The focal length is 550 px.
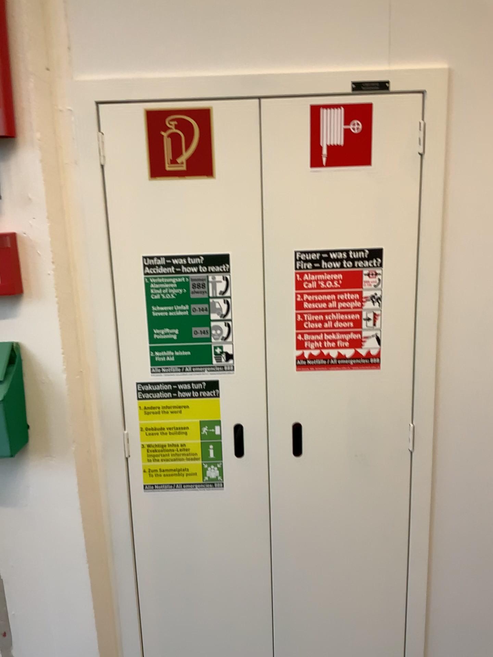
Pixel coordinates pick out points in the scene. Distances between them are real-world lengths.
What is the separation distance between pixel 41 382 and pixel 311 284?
0.66m

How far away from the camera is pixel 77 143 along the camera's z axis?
3.92ft

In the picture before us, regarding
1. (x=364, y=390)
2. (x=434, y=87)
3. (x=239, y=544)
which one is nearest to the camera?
(x=434, y=87)

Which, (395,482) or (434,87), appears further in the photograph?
(395,482)

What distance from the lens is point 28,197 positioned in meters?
1.18

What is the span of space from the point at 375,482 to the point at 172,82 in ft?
3.42

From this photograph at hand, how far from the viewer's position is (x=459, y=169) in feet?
3.94

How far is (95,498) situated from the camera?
136 centimetres

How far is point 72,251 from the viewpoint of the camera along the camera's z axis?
4.01ft

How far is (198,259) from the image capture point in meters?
1.25

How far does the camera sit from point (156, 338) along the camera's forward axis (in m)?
1.29

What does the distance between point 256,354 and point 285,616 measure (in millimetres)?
712

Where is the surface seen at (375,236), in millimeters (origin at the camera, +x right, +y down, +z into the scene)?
(292, -192, 1236)

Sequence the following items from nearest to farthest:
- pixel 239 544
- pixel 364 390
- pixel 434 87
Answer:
pixel 434 87
pixel 364 390
pixel 239 544

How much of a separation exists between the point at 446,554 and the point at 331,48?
125 centimetres

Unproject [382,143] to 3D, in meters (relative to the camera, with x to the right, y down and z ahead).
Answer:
(0.30, -0.39, 1.20)

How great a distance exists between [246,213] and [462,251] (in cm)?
49

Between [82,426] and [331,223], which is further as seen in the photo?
[82,426]

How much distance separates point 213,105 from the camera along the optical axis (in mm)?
1183

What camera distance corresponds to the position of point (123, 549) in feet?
4.59

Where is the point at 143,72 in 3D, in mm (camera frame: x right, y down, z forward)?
(-218, -536, 1180)

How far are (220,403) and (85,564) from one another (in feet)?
1.76
